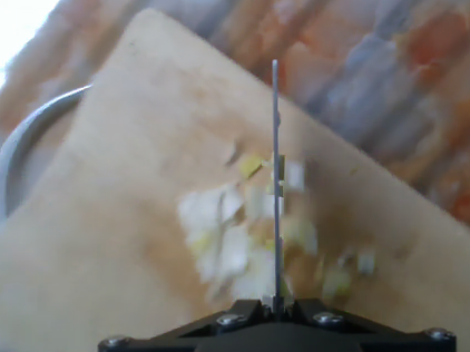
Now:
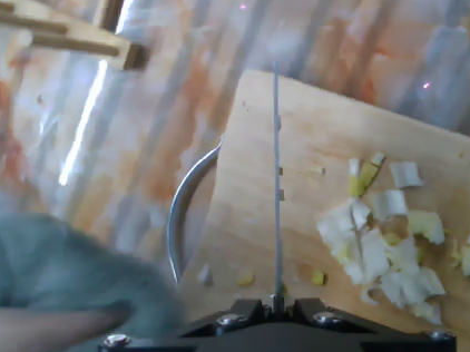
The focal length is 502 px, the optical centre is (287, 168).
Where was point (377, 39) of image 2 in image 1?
[302, 26]
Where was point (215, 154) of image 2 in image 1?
[80, 94]
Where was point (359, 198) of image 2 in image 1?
[234, 188]
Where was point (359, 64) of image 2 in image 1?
[276, 45]
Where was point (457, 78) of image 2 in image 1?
[372, 92]
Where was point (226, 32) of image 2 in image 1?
out of view
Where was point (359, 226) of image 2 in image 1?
[225, 218]
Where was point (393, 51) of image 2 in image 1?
[316, 43]
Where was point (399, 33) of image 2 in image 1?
[327, 26]
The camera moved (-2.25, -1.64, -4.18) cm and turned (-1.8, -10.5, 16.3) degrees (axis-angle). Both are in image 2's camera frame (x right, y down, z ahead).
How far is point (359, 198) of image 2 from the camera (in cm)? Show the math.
Match in image 1: (234, 188)
Lens distortion: small
Corrected for the turn = (234, 188) rotated by (1.8, 10.5, -16.3) degrees = (331, 173)
Parallax in x = 331 − 359 = -28 px
Pixels from centre = 331 − 287 = 44 px
Depth = (focal length × move right − pixels from centre × move ahead) / parallax = (502 × (-2.25) − 44 × (-4.18)) / (-28) = (-1129.5 − (-183.92)) / (-28) = -945.58 / (-28) = 33.8 cm
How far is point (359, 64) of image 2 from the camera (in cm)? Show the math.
Match in image 1: (276, 45)
Lens distortion: small
Corrected for the turn = (276, 45) rotated by (1.8, 10.5, -16.3) degrees = (331, 23)
Parallax in y = 23 − 64 = -41 px
Pixels from centre = 23 − 168 = -145 px
Depth = (focal length × move down − pixels from centre × move ahead) / parallax = (502 × (-1.64) − (-145) × (-4.18)) / (-41) = (-823.28 − 606.1) / (-41) = -1429.38 / (-41) = 34.9 cm
